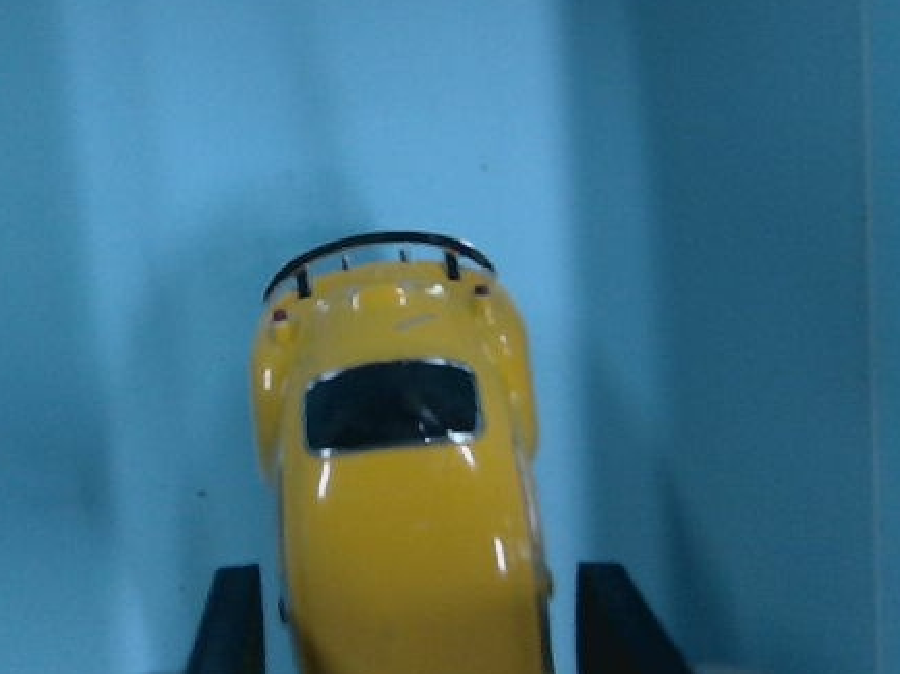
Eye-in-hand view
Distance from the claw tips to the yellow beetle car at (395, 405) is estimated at 0.044 metres.
